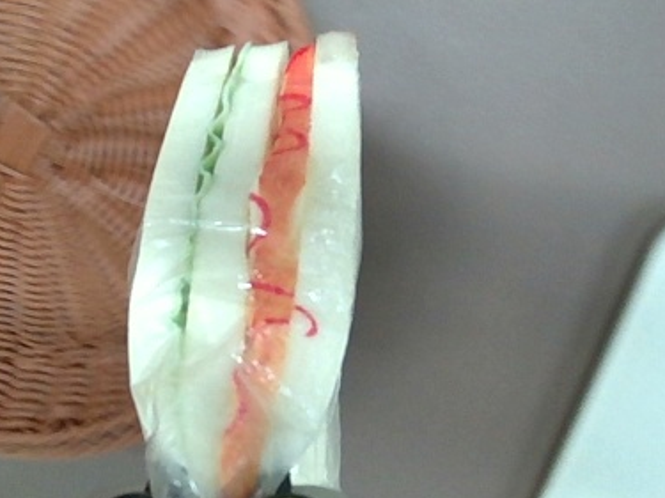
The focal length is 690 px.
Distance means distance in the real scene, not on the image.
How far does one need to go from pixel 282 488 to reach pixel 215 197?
0.07 m

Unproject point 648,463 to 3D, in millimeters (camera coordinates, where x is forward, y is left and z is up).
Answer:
(366, -161, -110)

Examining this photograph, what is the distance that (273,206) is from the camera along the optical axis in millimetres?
159

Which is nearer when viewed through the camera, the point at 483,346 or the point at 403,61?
the point at 403,61

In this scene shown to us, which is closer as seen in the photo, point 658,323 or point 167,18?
point 167,18

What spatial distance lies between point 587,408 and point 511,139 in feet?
0.47

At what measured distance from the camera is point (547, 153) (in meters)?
0.33

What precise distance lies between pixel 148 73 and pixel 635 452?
0.31 meters

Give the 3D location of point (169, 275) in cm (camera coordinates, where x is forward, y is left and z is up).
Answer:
(15.2, 3.7, -0.6)

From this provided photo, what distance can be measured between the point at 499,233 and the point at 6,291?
0.25 meters

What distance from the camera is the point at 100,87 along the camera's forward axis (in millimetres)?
309

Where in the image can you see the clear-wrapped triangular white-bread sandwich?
(243,303)

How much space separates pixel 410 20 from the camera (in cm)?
31.1

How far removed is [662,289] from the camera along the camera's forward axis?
1.115 feet

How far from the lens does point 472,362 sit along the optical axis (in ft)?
1.17

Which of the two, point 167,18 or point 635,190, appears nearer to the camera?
point 167,18

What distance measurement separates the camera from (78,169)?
0.32 m

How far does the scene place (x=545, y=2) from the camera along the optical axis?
0.31 metres
